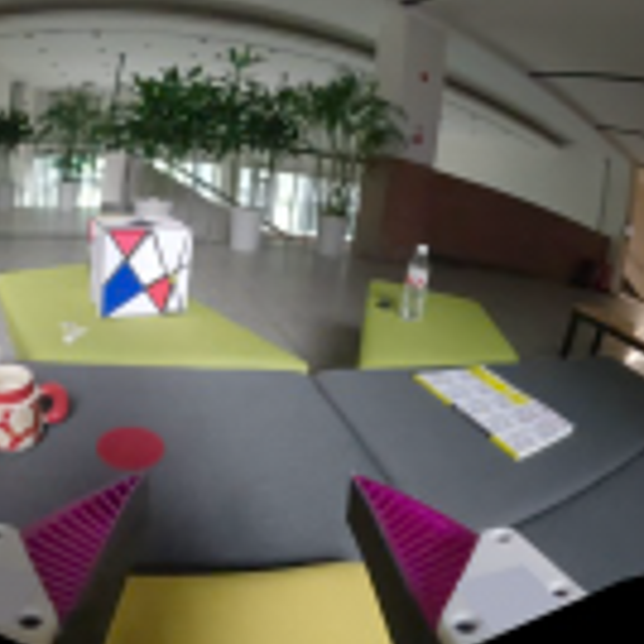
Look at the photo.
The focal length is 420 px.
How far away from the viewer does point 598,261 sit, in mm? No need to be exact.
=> 6659 mm.
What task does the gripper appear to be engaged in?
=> The gripper appears to be approaching a mug and a red coaster, possibly to place the mug on the coaster.
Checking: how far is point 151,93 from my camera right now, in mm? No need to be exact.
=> 2930 mm.
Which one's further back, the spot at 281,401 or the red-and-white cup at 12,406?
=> The spot at 281,401.
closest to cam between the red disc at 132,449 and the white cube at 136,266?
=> The red disc.
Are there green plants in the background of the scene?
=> Yes, there are.
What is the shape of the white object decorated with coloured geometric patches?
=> Roughly a cube.
